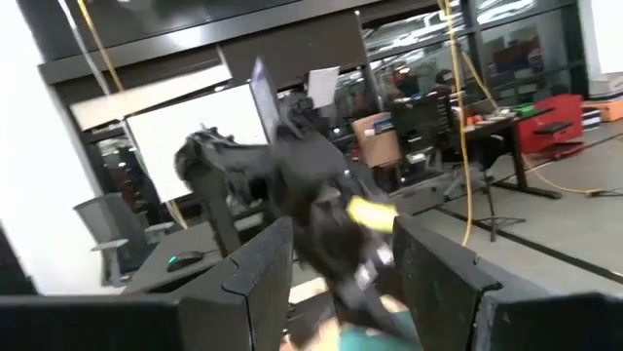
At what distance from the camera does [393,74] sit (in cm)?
368.9

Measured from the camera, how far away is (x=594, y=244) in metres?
1.948

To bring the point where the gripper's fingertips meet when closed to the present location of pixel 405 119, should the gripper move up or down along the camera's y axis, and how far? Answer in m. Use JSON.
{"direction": "up", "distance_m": 0.415}

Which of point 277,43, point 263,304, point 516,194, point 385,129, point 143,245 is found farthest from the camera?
point 277,43

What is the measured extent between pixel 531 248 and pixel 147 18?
3.806 metres

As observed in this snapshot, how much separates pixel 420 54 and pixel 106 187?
149.04 inches

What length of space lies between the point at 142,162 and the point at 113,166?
0.553m

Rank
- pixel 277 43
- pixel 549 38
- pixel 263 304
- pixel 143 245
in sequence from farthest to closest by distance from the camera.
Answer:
pixel 549 38, pixel 277 43, pixel 143 245, pixel 263 304

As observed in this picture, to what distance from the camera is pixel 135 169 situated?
10.685 feet

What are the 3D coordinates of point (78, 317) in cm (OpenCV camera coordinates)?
(-2.6, 1.6, 3.4)

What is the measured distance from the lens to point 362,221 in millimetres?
290

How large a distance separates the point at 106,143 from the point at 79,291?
1.418 meters

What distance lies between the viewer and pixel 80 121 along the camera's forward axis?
3.054m

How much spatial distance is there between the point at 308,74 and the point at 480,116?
1.638m

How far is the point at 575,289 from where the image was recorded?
1.651 meters

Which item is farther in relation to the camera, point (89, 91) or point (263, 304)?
point (89, 91)

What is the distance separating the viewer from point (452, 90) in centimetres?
231.6

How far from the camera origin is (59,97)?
3.002 meters

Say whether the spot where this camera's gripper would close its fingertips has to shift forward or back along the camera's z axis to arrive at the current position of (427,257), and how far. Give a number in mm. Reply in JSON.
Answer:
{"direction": "back", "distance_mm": 31}

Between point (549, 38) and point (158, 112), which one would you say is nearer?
point (158, 112)

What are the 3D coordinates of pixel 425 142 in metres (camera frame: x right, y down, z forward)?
(0.802, -0.239, 2.318)

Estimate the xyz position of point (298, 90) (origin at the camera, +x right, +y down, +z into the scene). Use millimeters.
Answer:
(-209, -929, 3440)

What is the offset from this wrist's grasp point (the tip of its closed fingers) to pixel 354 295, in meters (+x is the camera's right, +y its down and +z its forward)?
(0.024, 0.092, 0.178)

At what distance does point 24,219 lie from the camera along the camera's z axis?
248.7 cm

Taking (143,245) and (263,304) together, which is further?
(143,245)

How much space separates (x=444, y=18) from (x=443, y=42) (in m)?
0.285

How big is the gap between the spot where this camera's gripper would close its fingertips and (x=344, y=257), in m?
0.208
